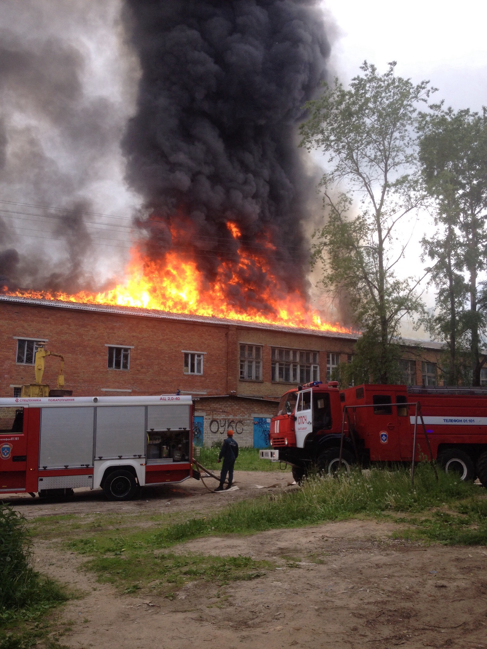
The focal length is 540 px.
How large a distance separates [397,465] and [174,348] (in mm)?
17988

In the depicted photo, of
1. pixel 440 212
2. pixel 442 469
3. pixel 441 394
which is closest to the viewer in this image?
pixel 442 469

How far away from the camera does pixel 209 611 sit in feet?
17.0

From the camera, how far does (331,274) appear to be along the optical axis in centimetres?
2512

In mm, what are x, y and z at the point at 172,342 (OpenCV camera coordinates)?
(-3907, 962, 29406)

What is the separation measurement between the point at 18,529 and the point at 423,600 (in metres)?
4.28

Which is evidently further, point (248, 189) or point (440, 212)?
point (248, 189)

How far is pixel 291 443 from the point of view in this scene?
45.6 ft

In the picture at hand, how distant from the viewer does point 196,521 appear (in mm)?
8914

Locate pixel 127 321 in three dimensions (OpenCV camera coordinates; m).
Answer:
(-6.09, -0.14, 28.30)

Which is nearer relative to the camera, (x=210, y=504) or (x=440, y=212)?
(x=210, y=504)

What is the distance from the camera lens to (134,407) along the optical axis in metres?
13.8

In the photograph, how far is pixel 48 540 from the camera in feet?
28.9

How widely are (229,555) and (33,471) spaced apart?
24.9 feet

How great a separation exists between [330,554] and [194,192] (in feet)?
107

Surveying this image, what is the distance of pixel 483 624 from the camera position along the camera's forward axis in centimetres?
468

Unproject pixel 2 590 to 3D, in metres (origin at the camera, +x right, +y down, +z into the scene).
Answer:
(-2.37, 2.61, 5.29)

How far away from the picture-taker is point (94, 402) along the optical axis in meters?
13.6

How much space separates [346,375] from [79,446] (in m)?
15.1

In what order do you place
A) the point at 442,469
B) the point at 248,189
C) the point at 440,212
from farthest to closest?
1. the point at 248,189
2. the point at 440,212
3. the point at 442,469

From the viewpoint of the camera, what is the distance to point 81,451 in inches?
522

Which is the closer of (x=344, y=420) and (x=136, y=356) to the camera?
(x=344, y=420)

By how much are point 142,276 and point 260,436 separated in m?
13.5
